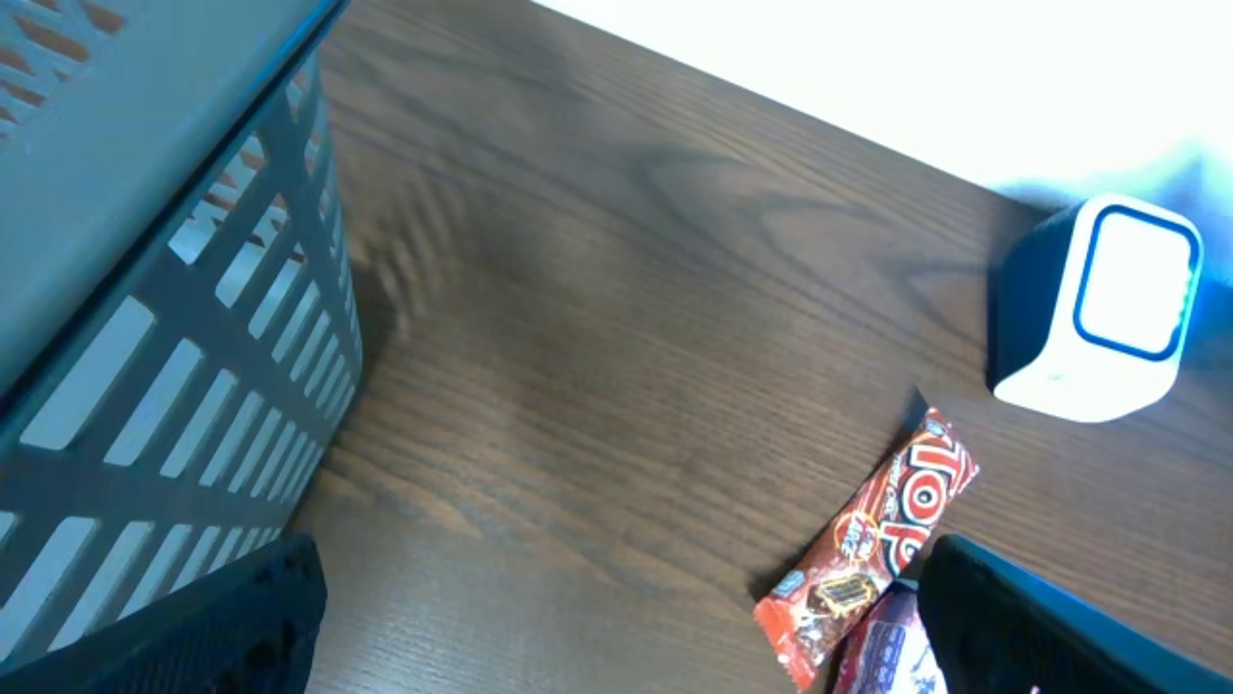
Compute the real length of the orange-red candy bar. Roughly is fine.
~162 mm.
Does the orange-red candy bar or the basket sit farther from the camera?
The orange-red candy bar.
